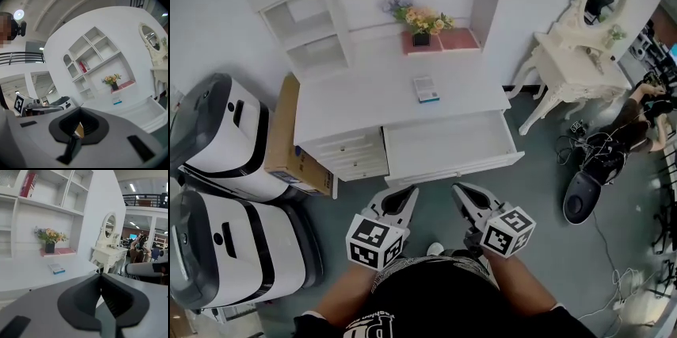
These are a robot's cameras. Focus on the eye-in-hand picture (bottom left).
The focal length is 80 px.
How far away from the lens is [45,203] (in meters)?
0.571

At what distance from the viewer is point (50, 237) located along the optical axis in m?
0.732

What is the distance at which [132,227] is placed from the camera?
458.2cm

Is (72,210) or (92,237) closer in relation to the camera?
(72,210)

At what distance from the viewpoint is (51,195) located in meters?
0.728

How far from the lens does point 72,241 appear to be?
1.078m

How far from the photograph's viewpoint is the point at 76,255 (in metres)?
0.992

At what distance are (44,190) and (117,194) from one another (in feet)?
5.726

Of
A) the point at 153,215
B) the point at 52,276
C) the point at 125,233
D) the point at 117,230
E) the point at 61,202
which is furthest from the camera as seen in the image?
the point at 125,233

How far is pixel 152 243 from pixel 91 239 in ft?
11.131

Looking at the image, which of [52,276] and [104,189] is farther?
[104,189]

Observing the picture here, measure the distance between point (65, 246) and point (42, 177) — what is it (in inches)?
36.47

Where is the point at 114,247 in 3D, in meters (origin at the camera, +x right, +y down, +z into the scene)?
(0.704, -0.135, 1.626)

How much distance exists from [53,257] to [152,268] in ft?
2.763

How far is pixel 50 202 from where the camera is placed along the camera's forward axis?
0.769 meters

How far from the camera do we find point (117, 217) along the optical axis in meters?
1.784

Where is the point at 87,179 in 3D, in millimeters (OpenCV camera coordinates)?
(-5, -984, 726)

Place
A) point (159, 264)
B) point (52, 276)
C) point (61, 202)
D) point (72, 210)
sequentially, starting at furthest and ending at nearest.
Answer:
point (72, 210)
point (61, 202)
point (52, 276)
point (159, 264)

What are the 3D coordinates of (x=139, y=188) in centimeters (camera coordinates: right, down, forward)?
(344.1, -419.9, 286.4)

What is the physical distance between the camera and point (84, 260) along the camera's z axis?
89.1 cm

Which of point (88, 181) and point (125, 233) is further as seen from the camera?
point (125, 233)

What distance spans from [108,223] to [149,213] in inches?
115.65

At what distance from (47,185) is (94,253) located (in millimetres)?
1325
